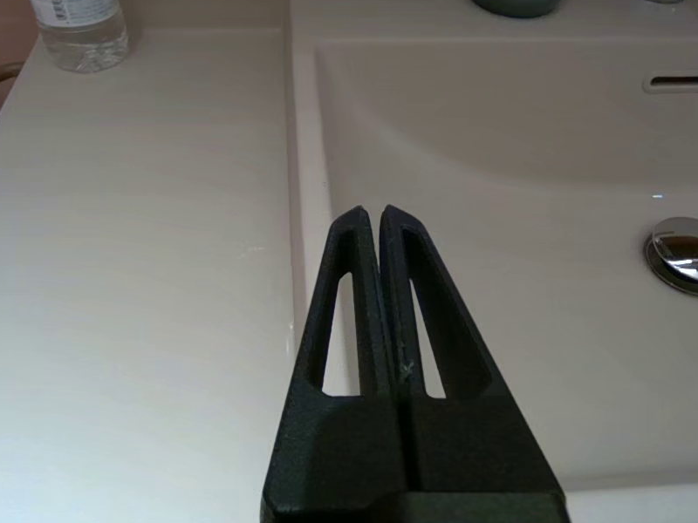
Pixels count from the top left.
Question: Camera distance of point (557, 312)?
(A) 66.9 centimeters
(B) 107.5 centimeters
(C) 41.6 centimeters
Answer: C

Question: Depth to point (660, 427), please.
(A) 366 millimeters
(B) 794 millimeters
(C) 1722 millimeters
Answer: A

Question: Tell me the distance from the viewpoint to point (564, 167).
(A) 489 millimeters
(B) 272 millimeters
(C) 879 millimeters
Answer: A

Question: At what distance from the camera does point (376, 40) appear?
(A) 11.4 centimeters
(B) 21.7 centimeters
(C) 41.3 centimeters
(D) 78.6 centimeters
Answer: C

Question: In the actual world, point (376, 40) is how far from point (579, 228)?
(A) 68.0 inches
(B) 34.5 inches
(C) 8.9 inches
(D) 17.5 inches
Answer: C

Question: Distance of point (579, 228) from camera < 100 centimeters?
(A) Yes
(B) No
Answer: A

